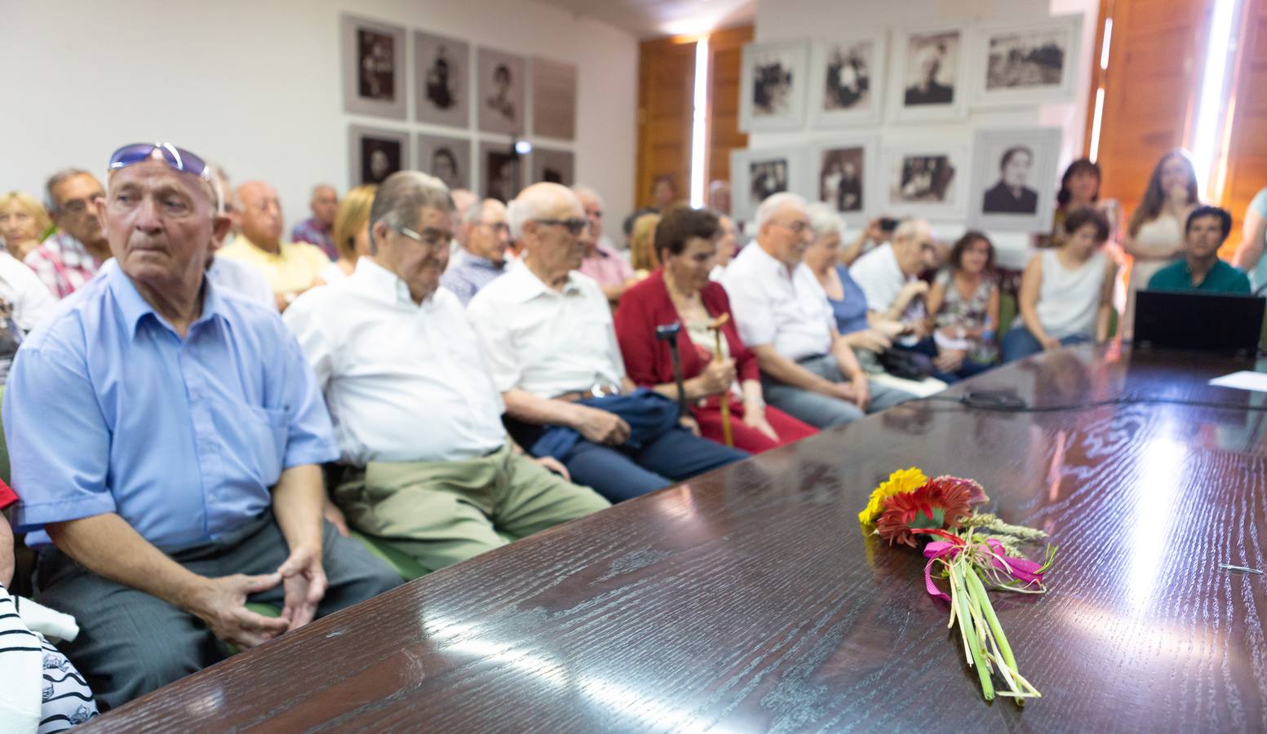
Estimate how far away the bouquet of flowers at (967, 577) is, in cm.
114.0
